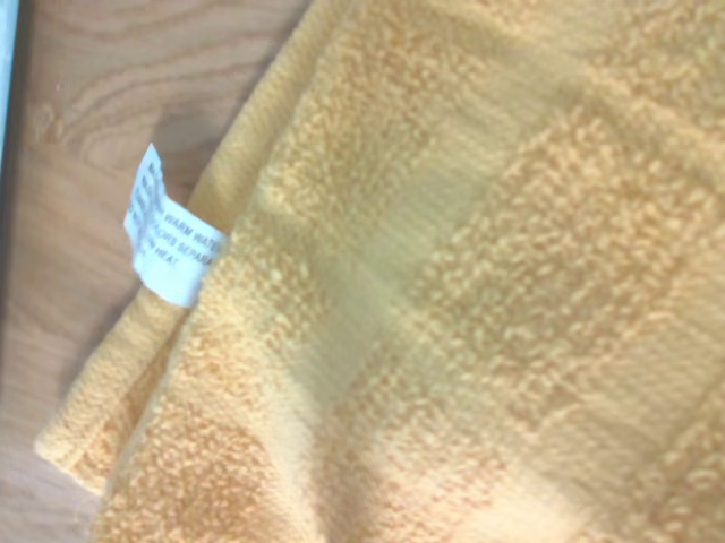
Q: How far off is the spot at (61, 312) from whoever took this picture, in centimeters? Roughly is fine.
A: Approx. 19 cm
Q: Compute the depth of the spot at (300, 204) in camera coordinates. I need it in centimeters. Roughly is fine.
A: Approx. 15 cm
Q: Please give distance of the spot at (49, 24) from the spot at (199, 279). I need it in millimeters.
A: Approx. 81 mm
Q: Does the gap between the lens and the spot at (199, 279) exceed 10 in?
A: No
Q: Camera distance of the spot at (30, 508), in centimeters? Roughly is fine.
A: Approx. 21 cm
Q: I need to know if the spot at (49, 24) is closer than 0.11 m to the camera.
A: No
